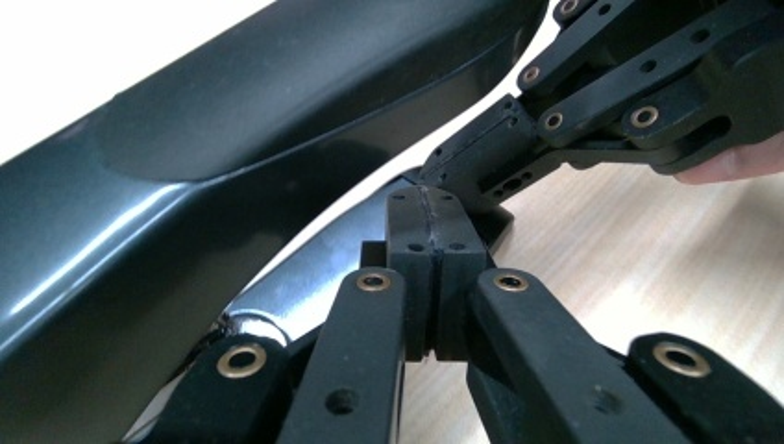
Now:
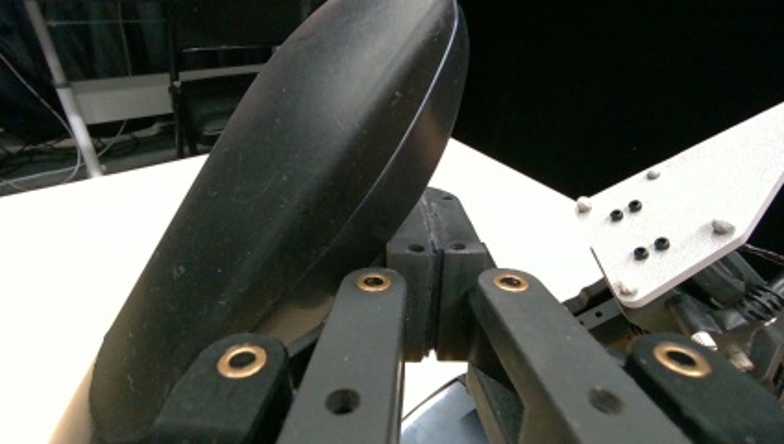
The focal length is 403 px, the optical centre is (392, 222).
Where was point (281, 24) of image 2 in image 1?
out of view
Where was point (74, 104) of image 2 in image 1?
out of view
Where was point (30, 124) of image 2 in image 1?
out of view
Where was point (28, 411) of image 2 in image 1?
out of view
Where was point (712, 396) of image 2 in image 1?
on the gripper
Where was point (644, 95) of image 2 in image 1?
out of view
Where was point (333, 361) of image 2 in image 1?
on the gripper
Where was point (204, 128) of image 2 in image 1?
out of view
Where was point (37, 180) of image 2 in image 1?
out of view
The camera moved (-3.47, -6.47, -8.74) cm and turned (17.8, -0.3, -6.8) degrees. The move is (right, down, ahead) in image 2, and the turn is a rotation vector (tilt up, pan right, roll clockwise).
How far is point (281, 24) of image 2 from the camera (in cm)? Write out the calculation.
Match in image 1: out of view, so can't triangulate
Estimated depth ≈ 117.0 cm
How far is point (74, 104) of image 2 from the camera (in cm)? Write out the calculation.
Match in image 1: out of view, so can't triangulate
Estimated depth ≈ 133.2 cm
